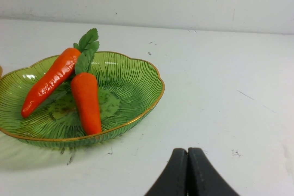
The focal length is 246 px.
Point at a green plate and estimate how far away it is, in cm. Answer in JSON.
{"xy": [130, 79], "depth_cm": 44.8}
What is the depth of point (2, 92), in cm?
36.4
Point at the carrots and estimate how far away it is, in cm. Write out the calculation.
Pixel: (50, 80)
Endpoints: (22, 115), (77, 50)
Size in pixels = sqrt((77 - 22)^2 + (115 - 50)^2) = 85 px
Real size: about 13.1 cm
Depth = focal length * real size / size in pixels = 246 * 13.1 / 85 = 37.9 cm
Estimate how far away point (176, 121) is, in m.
0.380
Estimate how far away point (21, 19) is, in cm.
75.1
